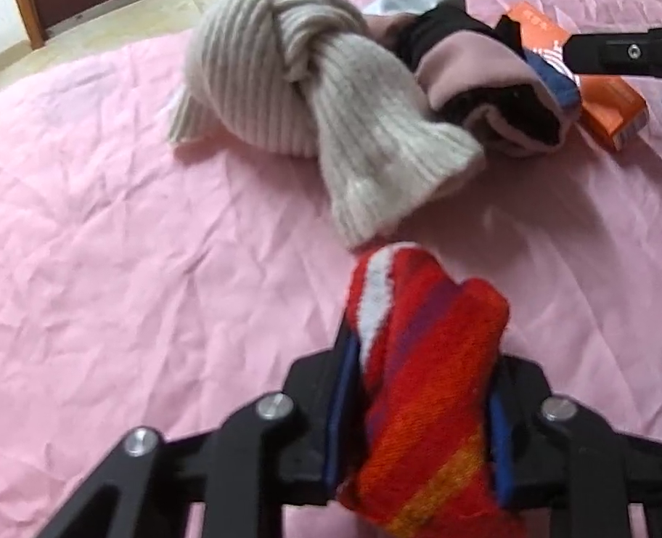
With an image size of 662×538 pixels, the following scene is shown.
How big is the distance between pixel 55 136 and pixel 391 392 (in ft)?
0.675

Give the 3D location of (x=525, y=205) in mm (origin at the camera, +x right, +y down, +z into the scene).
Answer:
(72, -23, 154)

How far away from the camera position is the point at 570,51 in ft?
0.470

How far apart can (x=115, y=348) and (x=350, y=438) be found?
8.7 centimetres

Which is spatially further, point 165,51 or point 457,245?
point 165,51

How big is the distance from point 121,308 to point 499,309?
4.64 inches

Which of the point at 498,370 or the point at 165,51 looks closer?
the point at 498,370

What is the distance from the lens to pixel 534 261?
0.141m

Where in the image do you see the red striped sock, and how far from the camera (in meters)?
(429, 414), 0.081 meters

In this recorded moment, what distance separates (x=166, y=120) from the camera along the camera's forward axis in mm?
189

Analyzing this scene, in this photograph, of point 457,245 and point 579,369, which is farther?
point 457,245

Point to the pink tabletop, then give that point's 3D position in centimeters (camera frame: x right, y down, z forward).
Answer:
[81,284], at (-9.2, 0.8, 14.6)

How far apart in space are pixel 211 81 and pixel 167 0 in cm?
231.2

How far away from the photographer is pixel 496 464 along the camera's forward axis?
0.236 feet

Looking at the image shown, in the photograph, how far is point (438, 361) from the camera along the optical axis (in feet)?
0.284

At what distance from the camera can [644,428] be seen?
10.6 centimetres

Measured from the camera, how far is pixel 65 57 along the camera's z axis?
5.509ft

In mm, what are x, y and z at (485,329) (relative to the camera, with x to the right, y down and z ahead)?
(33, 13, 92)

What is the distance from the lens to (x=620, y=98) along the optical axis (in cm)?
15.6
